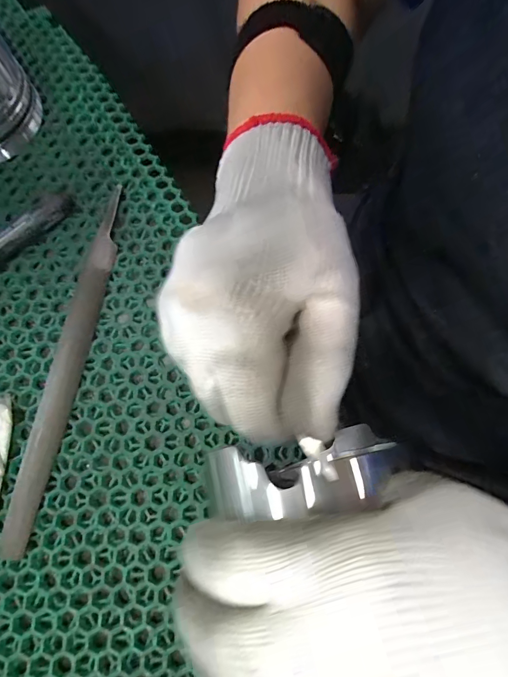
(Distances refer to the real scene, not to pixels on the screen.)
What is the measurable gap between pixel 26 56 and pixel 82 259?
0.658 feet

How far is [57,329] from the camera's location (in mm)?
244

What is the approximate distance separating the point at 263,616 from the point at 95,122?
34.4 centimetres

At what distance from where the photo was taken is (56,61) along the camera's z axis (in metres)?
0.32

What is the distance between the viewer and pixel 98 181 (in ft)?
0.93

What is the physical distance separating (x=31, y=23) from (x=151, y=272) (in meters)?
0.26

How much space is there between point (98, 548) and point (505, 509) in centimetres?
20.0

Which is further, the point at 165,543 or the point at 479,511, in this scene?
the point at 165,543

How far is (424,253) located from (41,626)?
1.049ft

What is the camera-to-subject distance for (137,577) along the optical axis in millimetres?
190

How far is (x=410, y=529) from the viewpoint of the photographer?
9.4cm

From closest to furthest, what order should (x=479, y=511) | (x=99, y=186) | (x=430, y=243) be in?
1. (x=479, y=511)
2. (x=430, y=243)
3. (x=99, y=186)

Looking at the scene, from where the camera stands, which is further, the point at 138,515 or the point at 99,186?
the point at 99,186

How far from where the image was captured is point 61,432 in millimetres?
218

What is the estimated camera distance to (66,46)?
1.083ft

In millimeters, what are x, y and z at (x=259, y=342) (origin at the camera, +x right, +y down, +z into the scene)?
(2, 3, 119)

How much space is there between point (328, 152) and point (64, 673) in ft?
0.96

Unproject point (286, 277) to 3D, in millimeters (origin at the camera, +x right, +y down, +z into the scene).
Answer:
(11, -20, 125)

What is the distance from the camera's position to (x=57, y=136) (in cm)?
29.9

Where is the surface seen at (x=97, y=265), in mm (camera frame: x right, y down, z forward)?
(-105, -47, 255)

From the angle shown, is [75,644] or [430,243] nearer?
[75,644]

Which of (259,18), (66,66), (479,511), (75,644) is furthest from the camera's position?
(66,66)

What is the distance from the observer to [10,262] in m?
0.26
